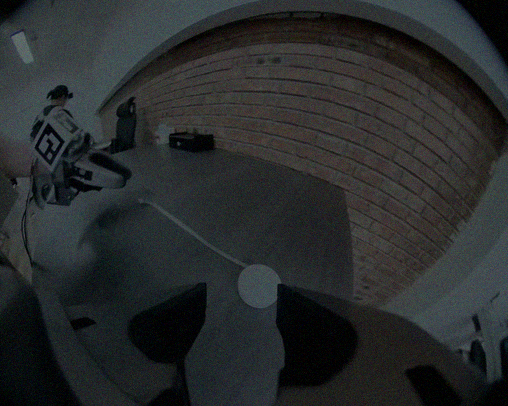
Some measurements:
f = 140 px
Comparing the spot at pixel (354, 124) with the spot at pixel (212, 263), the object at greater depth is the spot at pixel (354, 124).
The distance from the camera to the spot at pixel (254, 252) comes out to 0.197 m.
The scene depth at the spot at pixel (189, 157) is 0.557 m.
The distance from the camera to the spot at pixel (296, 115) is 0.504 m.
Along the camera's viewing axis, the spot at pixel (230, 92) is 0.577 m out.
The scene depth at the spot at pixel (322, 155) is 0.521 m.
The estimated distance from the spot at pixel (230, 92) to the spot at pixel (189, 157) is 0.386 m.
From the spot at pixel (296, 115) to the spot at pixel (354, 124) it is 0.222 m.
